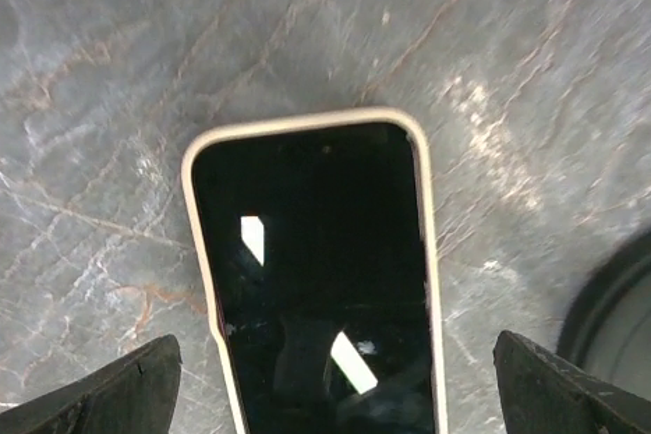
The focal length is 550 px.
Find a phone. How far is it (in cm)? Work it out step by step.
Location: (310, 208)
Edges: (212, 332), (440, 303)
Apparent size = sqrt((440 - 212)^2 + (332 - 303)^2) = 230 px
Real size ≈ 7.6 cm
Distance = focal length * real size / apparent size = 550 * 7.6 / 230 = 18.2 cm
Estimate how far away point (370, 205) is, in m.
0.170
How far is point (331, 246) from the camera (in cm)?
17.4
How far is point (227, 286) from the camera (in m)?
0.177
